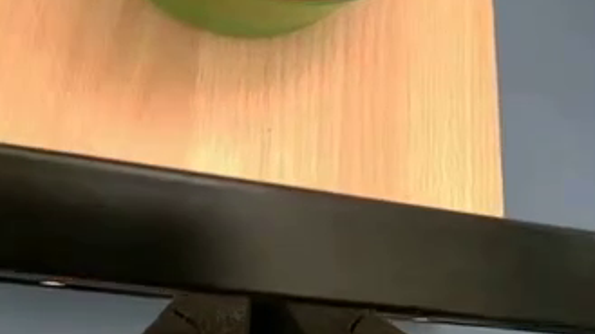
Prompt: Point to the light-wood shelf, then give the depth in inches.
Response: column 225, row 85, 9 in

